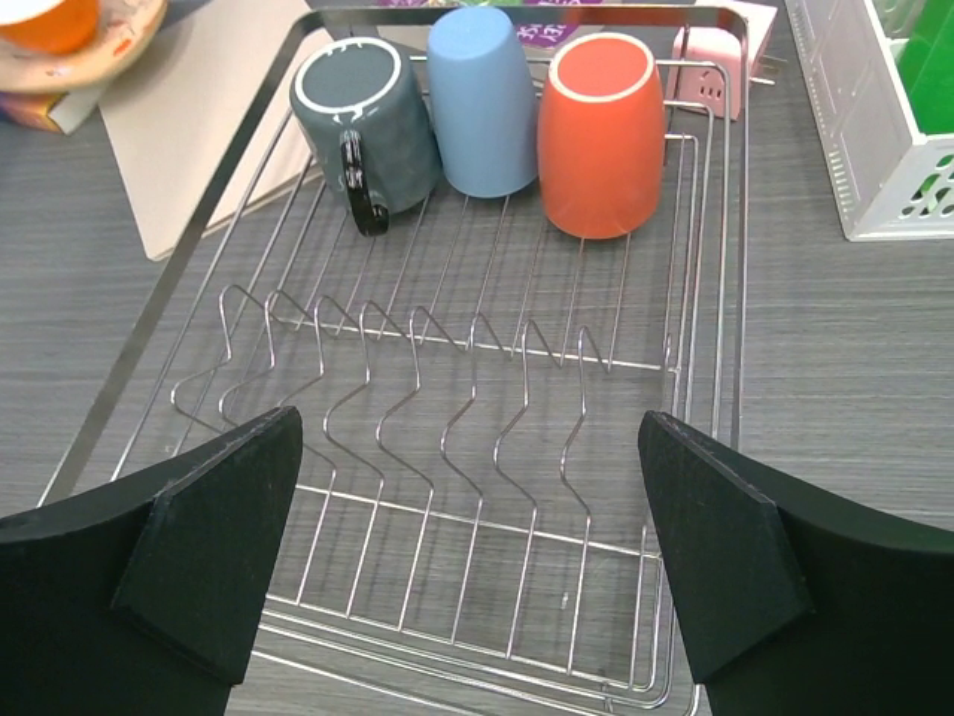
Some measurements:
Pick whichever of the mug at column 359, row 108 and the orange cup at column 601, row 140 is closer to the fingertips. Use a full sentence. In the comparison of the mug at column 359, row 108 and the orange cup at column 601, row 140, the gripper's nearest is the orange cup.
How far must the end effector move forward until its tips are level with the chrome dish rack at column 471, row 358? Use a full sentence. Along the tool axis, the chrome dish rack at column 471, row 358 sits beyond the tool tip by 17.3 centimeters.
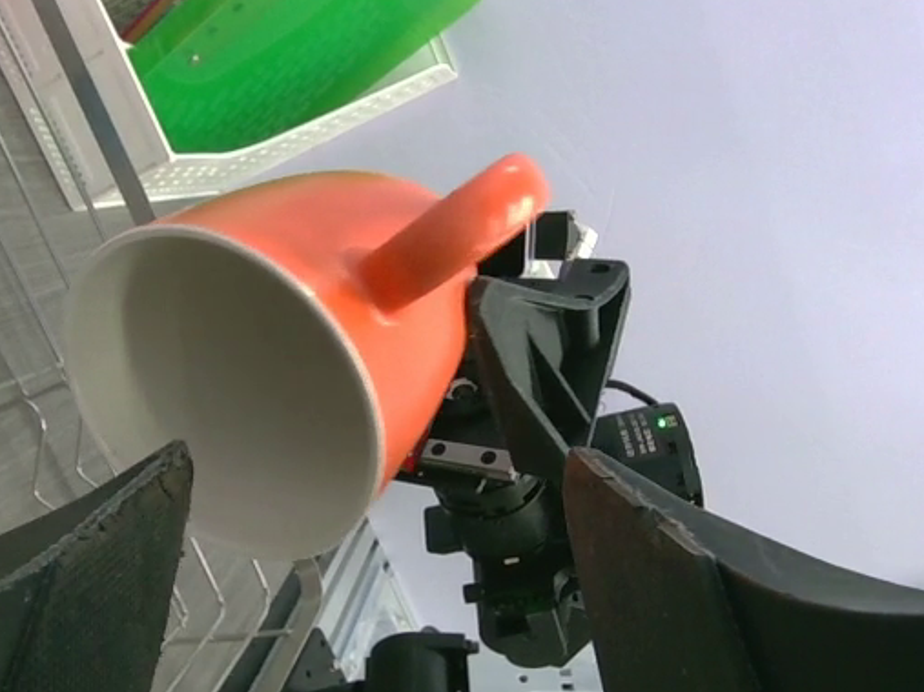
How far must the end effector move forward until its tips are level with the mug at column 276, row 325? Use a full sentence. Along the tool axis, the mug at column 276, row 325 sits beyond the tool tip by 2.7 centimeters.
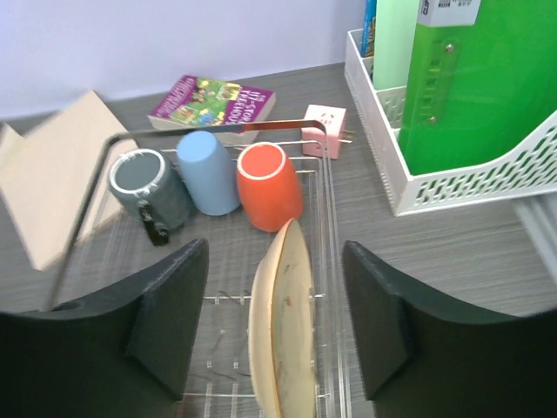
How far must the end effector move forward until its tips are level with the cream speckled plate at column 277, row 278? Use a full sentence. Along the tool axis, the cream speckled plate at column 277, row 278 sits beyond the tool tip by 4.3 centimeters.
